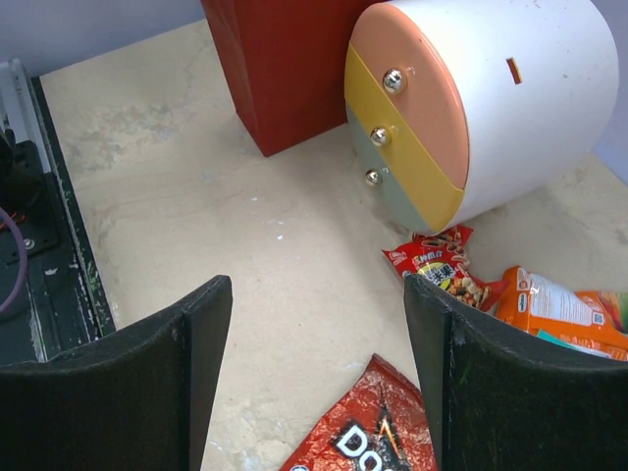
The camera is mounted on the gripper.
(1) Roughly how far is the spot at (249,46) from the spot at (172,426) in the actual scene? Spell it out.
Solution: Thirty-nine centimetres.
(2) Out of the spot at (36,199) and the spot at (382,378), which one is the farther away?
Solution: The spot at (36,199).
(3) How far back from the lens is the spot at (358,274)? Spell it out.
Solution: Forty-nine centimetres.
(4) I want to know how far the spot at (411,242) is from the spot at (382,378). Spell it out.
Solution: Seventeen centimetres.
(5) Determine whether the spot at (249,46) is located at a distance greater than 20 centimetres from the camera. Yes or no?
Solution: Yes.
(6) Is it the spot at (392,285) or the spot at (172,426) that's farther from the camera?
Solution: The spot at (392,285).
